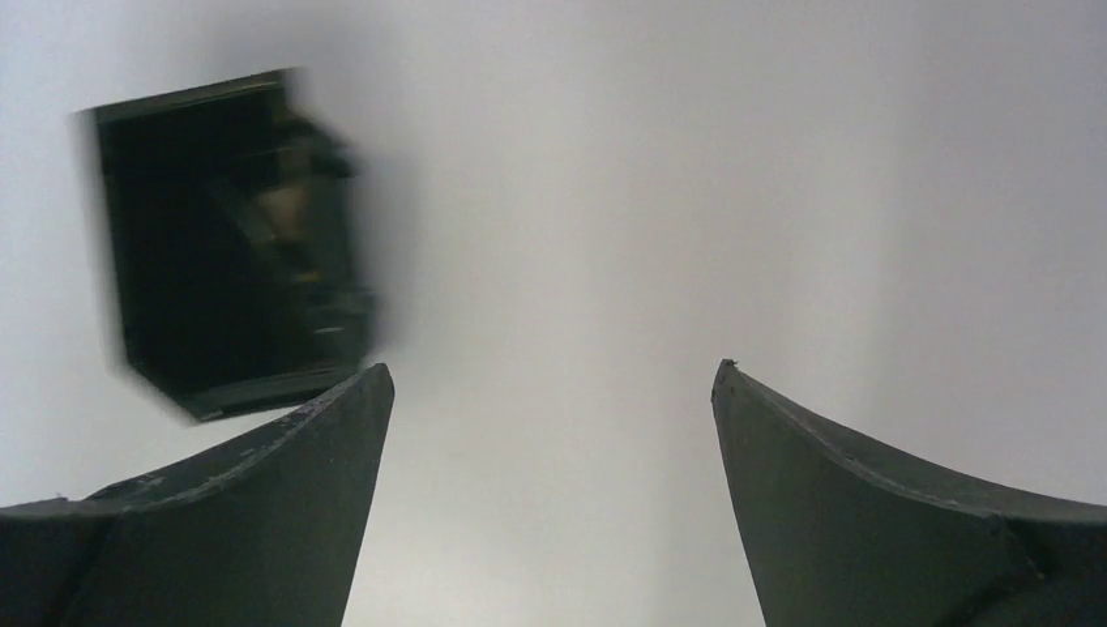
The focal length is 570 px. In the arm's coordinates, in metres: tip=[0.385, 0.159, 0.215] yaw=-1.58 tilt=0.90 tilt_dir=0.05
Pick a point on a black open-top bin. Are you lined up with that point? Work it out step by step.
Black open-top bin: at (243, 294)
Going straight down, the gripper lands at: (577, 342)
Error right in the image ≈ -0.213 m
Error up in the image ≈ 0.029 m
Image right, in the arm's axes = (cos(yaw), sin(yaw)) = (cos(-1.58), sin(-1.58)) = (-0.009, -1.000)
Image up, in the arm's axes = (-sin(yaw), cos(yaw)) = (1.000, -0.009)
Move = error right · image right + error up · image up = -0.213 · (-0.009, -1.000) + 0.029 · (1.000, -0.009) = (0.031, 0.213) m
Goal = tip + move = (0.385, 0.159) + (0.031, 0.213) = (0.416, 0.372) m
Length of the move = √(0.031² + 0.213²) = 0.215 m
Lined up (within 0.02 m)? 0.215 ≥ 0.02, so no
